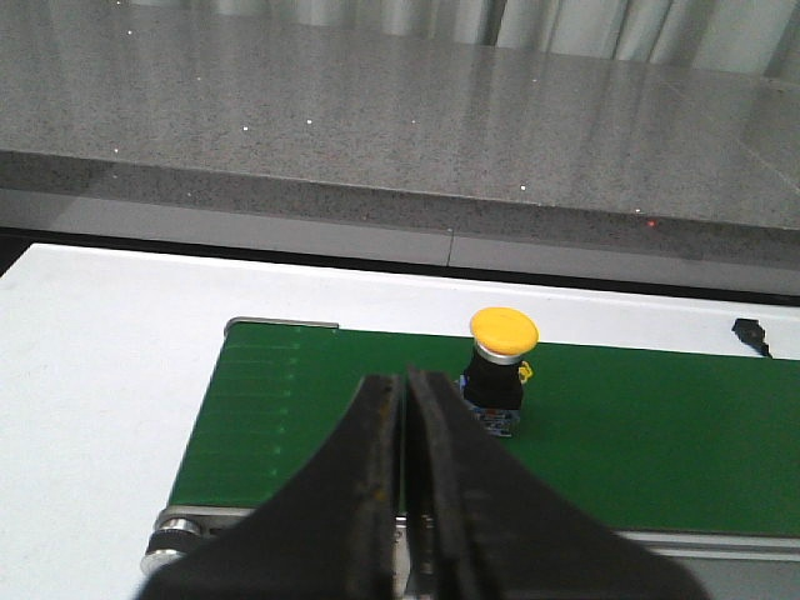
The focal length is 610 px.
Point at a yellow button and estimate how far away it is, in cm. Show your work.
Position in the image: (501, 330)
Edges: (471, 331), (538, 331)
Apparent span = 538 - 471 = 67 px
Actual span: about 3.7 cm
Depth = focal length * actual span / apparent span = 610 * 3.7 / 67 = 33.7 cm
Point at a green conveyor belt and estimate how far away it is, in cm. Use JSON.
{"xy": [656, 440], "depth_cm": 37.9}
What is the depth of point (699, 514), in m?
0.34
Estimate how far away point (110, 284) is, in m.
0.56
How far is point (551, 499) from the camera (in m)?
0.07
